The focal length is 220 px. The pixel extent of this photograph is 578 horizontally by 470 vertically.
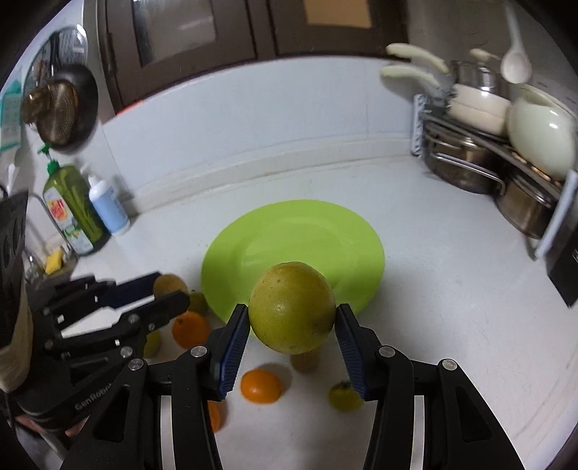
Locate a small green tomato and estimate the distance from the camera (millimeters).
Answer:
(343, 396), 137 millimeters

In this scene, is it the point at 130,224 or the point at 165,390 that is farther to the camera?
the point at 130,224

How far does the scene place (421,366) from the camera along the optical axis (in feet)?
0.229

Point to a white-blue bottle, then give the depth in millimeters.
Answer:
(108, 206), 345 millimeters

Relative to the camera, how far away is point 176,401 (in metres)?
0.049

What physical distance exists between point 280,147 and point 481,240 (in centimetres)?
42.1

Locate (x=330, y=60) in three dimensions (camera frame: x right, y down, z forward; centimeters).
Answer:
(7.6, -37.6, 32.1)

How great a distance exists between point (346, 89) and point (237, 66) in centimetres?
24.0

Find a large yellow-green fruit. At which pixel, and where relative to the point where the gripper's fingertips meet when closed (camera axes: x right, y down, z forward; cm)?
[292, 307], offset (-0.1, -0.9, -2.9)

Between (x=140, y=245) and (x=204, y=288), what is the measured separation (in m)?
0.230

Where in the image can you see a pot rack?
[499, 152]

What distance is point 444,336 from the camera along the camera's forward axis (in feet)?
0.566

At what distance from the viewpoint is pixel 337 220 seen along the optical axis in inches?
11.71

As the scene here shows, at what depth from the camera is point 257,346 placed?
20.1 centimetres

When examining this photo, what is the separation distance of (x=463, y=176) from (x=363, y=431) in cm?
45.5

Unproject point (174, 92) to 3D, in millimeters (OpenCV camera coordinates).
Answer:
(-229, -305, 308)

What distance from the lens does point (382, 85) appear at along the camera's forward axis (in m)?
0.365

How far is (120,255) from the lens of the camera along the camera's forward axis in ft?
1.122

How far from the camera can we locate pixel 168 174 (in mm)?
422

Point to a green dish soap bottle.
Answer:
[74,210]

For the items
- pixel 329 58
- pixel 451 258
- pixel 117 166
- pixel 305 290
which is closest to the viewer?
pixel 305 290

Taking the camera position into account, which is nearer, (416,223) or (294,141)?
(416,223)
